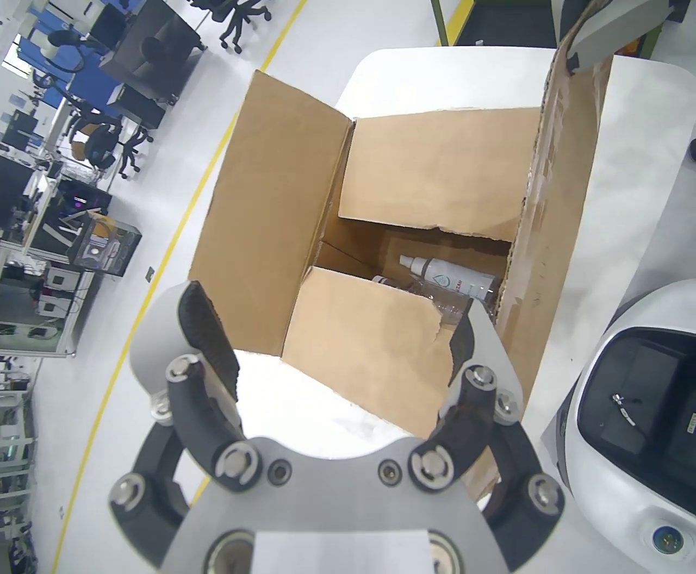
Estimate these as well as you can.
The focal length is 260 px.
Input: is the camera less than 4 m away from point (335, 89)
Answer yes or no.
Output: yes
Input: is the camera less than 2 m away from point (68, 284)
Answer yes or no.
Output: no
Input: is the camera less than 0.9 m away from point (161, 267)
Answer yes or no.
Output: no
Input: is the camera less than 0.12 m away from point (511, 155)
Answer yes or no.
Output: no
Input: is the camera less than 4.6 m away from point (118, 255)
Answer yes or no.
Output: yes
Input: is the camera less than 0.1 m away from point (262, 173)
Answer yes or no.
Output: no
